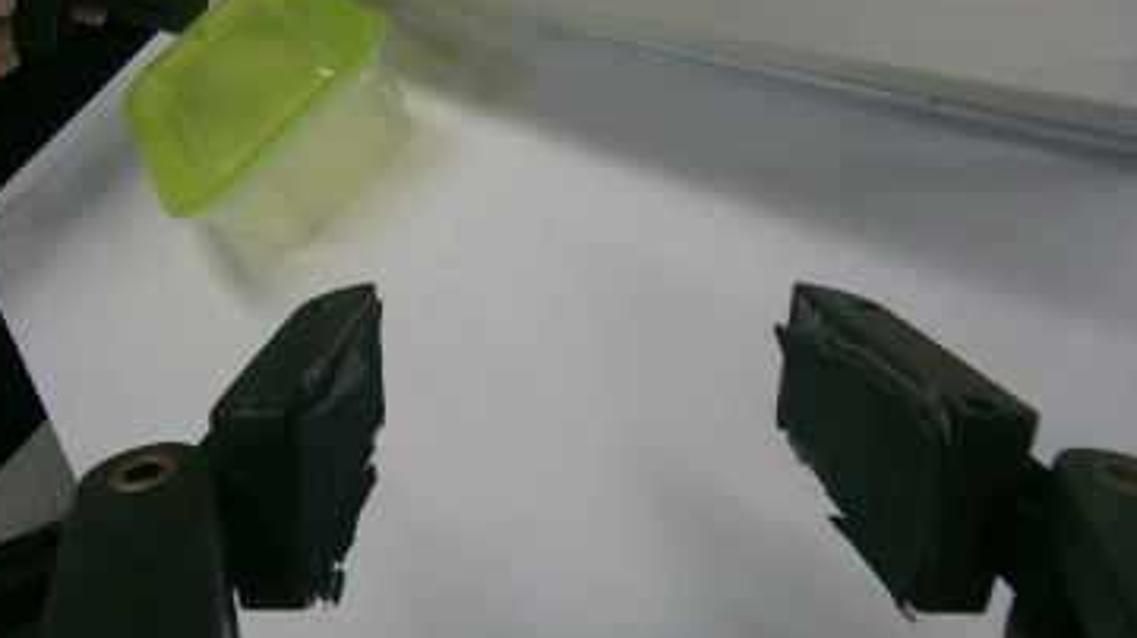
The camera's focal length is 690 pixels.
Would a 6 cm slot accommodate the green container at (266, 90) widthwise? no
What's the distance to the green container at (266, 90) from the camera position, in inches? 11.1 in
